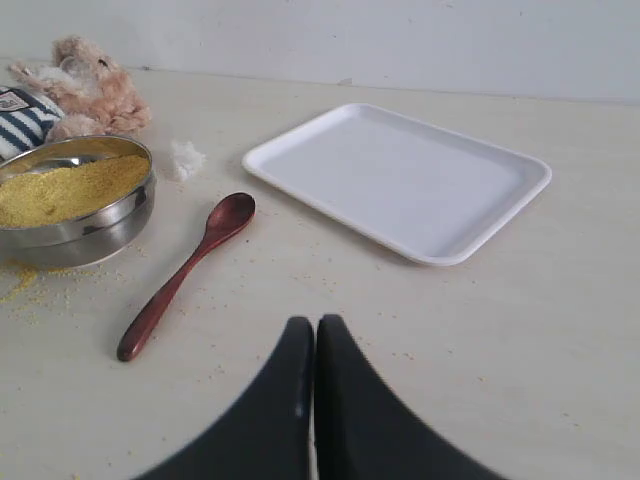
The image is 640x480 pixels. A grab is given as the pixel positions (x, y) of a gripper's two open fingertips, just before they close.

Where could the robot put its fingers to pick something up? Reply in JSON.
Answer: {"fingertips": [[161, 171], [205, 152]]}

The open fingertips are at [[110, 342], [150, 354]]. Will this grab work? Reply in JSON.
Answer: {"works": false, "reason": "off_balance"}

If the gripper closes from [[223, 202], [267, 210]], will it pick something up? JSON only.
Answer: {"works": false, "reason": "off_balance"}

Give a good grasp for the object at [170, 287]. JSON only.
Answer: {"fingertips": [[178, 263], [212, 269]]}

